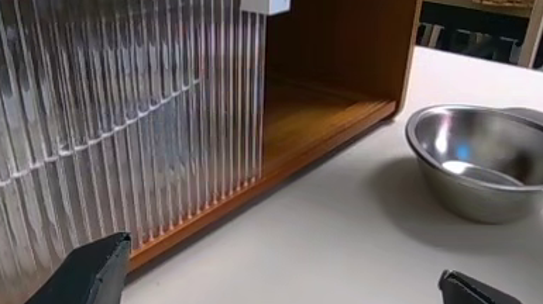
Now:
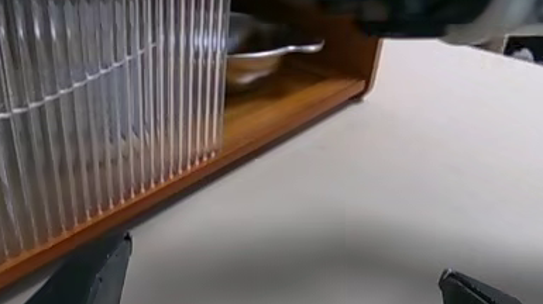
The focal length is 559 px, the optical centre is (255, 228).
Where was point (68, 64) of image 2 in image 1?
[122, 103]
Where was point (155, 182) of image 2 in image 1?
[201, 208]
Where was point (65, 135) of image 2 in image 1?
[120, 168]
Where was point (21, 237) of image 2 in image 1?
hidden
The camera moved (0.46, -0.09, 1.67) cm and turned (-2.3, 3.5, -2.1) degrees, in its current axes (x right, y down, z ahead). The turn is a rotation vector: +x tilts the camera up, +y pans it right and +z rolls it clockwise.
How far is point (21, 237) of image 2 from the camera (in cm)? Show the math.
Same point in image 1: hidden, so can't triangulate
Depth by eye ≈ 25.6 cm
